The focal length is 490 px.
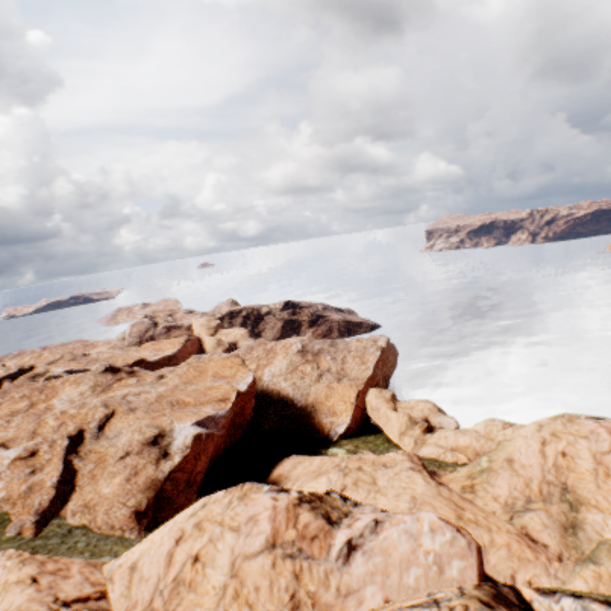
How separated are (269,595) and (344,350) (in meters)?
52.8

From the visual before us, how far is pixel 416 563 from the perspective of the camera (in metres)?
23.1

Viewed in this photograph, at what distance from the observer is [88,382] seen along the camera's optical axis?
64690mm

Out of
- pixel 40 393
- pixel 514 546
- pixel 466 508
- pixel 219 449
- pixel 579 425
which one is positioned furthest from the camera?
pixel 40 393

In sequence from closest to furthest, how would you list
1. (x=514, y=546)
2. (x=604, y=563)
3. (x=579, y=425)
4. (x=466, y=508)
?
(x=604, y=563) < (x=514, y=546) < (x=466, y=508) < (x=579, y=425)

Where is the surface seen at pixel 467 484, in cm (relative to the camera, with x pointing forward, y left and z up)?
(3583, -1220, -1339)

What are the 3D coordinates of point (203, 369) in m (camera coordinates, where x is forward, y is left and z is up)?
(59.28, 11.83, -7.65)

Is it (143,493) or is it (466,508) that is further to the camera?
(143,493)

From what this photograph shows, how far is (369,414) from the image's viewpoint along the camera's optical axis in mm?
59266

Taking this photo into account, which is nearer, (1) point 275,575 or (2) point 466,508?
(1) point 275,575

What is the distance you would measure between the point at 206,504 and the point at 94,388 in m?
40.9

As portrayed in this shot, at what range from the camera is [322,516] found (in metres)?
25.6

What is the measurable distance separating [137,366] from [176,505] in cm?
4404

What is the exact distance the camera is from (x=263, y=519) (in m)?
25.1

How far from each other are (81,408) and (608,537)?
45.6 m

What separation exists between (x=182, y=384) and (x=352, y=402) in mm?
20137

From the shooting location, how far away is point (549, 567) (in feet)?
86.8

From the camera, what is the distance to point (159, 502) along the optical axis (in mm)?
37657

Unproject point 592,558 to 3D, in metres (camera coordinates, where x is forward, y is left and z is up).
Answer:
(25.68, -15.59, -13.76)

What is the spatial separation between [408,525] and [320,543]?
447 cm

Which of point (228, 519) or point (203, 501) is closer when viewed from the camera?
point (228, 519)

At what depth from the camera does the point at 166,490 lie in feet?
125

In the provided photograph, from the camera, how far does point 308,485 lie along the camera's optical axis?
38060mm
